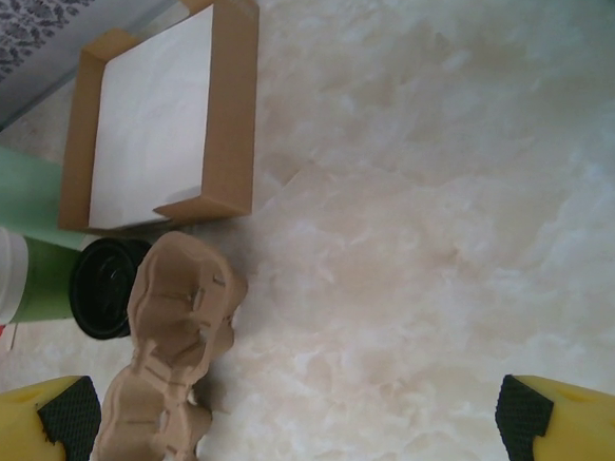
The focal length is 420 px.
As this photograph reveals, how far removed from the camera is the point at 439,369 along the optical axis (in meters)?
0.245

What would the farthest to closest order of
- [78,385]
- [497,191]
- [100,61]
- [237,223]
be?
[100,61] > [237,223] > [497,191] > [78,385]

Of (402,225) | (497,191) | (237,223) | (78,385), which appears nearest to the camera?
(78,385)

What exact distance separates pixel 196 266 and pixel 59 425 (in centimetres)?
28.4

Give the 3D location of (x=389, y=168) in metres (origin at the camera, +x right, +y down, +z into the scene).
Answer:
(0.056, -0.043, 0.288)

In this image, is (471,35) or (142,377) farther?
(142,377)

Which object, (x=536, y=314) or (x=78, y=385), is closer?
(x=78, y=385)

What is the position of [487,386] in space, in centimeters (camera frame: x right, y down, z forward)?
(10.0, 8.7, 22.9)

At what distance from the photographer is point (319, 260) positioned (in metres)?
0.304

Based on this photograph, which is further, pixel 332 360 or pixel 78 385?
pixel 332 360

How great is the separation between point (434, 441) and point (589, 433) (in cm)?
19.7

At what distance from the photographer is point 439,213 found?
264 millimetres

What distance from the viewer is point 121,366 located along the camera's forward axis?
0.401 meters

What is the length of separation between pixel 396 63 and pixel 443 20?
0.041 metres

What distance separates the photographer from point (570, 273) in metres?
0.220

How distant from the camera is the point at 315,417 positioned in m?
0.281

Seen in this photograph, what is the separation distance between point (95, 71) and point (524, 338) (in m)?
0.488

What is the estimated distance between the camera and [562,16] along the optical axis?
24.8 cm

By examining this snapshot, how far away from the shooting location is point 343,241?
29.6 centimetres

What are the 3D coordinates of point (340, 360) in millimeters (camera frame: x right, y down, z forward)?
(22, 88, 280)

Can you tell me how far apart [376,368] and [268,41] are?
29.4cm

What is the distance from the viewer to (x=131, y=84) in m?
0.432

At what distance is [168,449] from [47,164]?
0.342 metres
